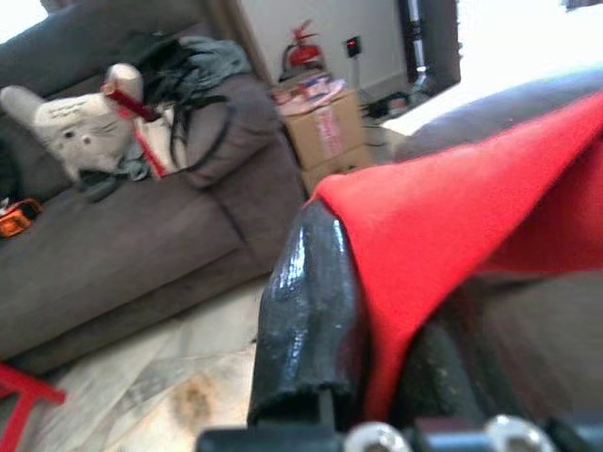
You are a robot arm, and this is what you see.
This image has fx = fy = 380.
(1) camera to the surface at (460,95) distance pls
a: 206.2cm b: 53.2cm c: 27.0cm d: 104.8cm
Solution: d
(2) camera to the surface at (127,215) distance pls
a: 139.7cm b: 96.9cm c: 201.5cm d: 67.2cm
Solution: b
(3) camera to the surface at (489,73) distance pls
a: 110.9cm b: 62.5cm c: 35.2cm d: 19.8cm
Solution: a
(4) camera to the surface at (521,303) distance pls
a: 99.2cm b: 46.8cm
Solution: b
